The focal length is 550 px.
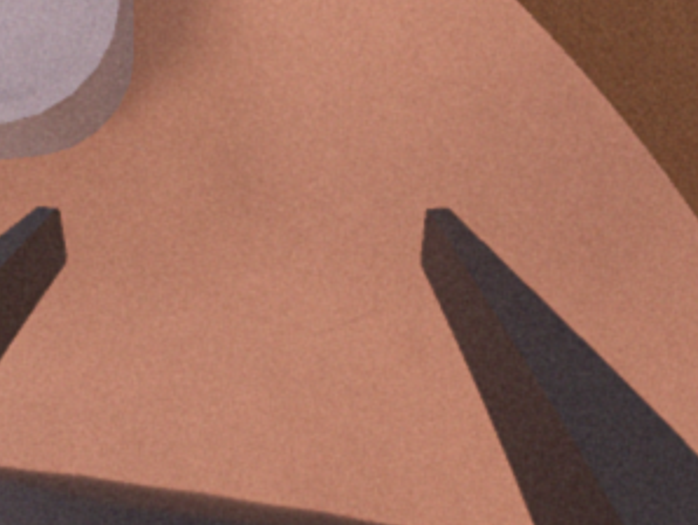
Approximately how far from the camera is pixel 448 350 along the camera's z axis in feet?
0.73

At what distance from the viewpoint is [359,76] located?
22.4 centimetres

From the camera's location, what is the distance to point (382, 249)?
0.22m

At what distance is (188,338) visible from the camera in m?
0.20

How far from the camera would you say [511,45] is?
244mm

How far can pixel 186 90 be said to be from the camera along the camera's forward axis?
0.21 m

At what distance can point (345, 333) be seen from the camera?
214mm

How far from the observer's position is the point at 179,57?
0.677ft

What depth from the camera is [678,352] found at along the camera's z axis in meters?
0.25

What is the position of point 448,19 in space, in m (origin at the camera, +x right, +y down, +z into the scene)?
(0.049, -0.112, 0.237)

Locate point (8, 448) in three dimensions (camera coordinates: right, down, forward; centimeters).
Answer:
(-12.9, 8.0, 17.9)
